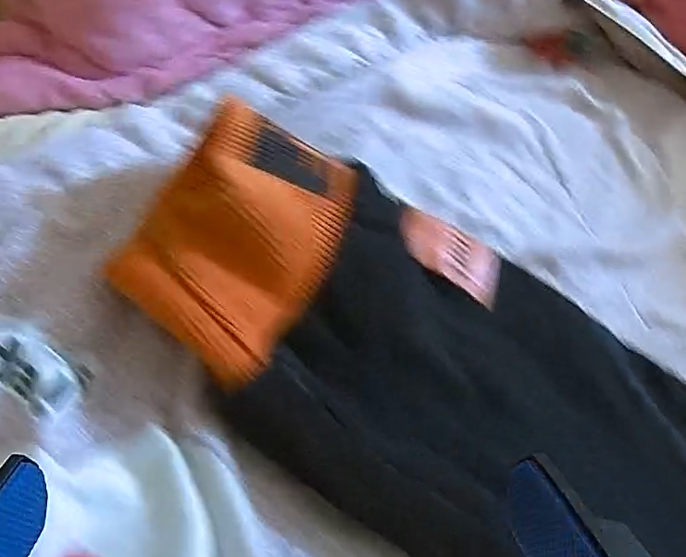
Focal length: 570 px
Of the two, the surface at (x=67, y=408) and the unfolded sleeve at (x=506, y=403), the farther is the unfolded sleeve at (x=506, y=403).
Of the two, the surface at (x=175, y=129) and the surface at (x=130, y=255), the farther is the surface at (x=175, y=129).
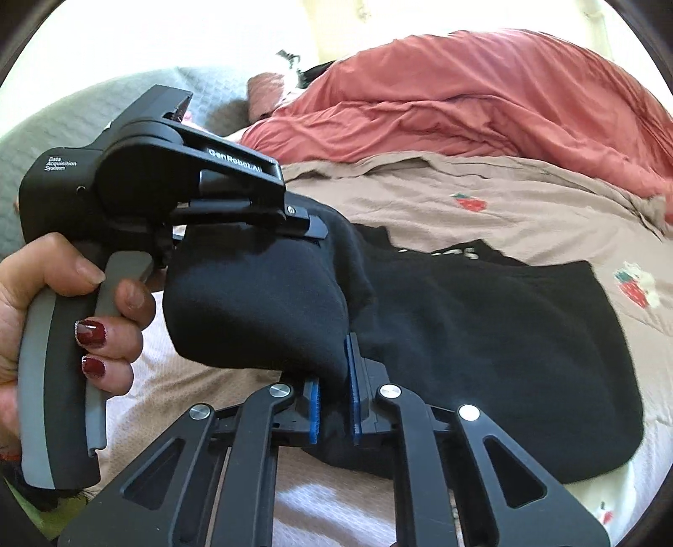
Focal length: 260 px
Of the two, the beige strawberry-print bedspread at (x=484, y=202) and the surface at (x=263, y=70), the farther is the surface at (x=263, y=70).
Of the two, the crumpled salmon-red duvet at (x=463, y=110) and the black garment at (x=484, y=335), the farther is the crumpled salmon-red duvet.
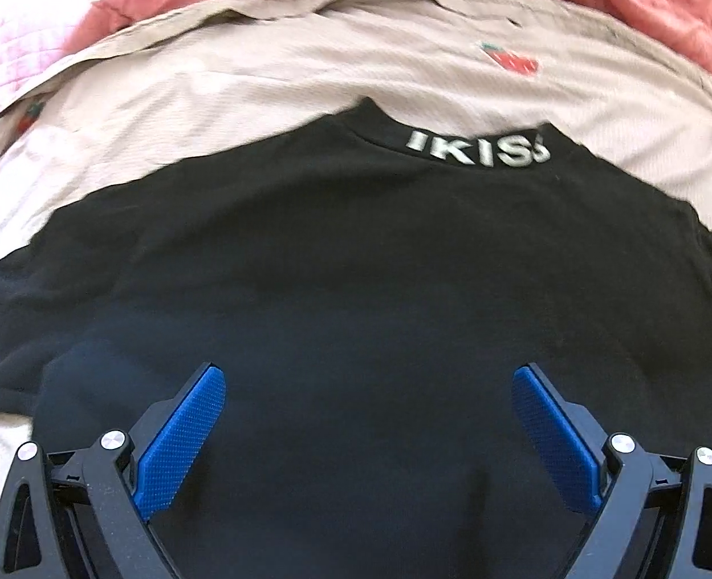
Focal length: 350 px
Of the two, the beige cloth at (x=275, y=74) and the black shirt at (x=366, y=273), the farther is the beige cloth.
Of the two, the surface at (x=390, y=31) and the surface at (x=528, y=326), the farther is the surface at (x=390, y=31).
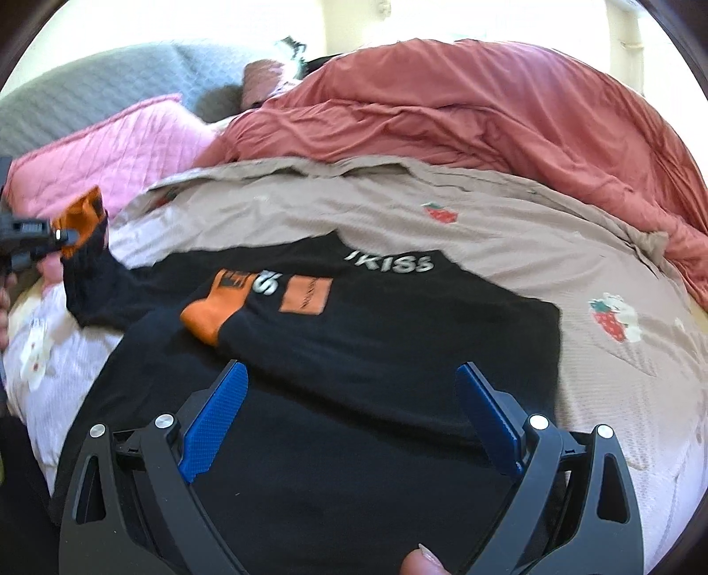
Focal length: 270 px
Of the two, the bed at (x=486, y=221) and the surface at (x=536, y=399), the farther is the bed at (x=486, y=221).
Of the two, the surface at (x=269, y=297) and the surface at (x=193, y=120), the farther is the surface at (x=193, y=120).
